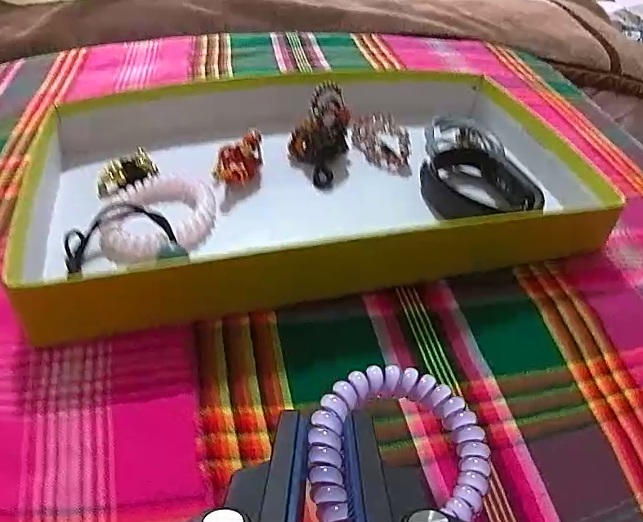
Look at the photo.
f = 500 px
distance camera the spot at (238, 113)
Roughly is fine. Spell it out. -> Eleven inches.
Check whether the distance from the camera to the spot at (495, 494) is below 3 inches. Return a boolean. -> False
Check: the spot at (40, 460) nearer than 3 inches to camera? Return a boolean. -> False
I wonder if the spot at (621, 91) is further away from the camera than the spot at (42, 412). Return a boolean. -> True
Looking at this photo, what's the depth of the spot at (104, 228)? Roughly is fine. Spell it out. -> Eight inches.
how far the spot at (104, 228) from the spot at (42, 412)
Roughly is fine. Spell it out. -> Four inches.
